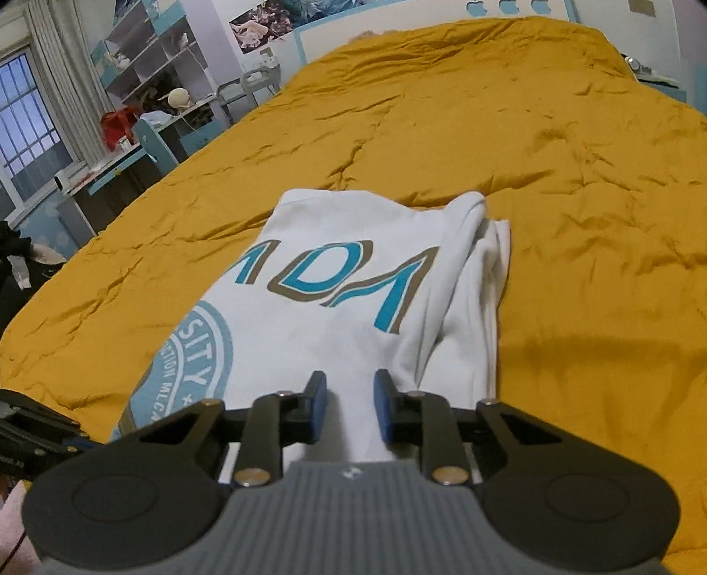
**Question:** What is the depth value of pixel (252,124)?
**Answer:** I'd estimate 49.2 inches.

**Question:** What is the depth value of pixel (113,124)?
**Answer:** I'd estimate 82.5 inches.

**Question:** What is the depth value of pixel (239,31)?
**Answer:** I'd estimate 70.1 inches.

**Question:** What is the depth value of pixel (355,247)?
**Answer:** I'd estimate 9.3 inches.

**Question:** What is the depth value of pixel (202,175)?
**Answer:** I'd estimate 34.5 inches.

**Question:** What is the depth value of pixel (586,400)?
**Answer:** I'd estimate 5.2 inches.

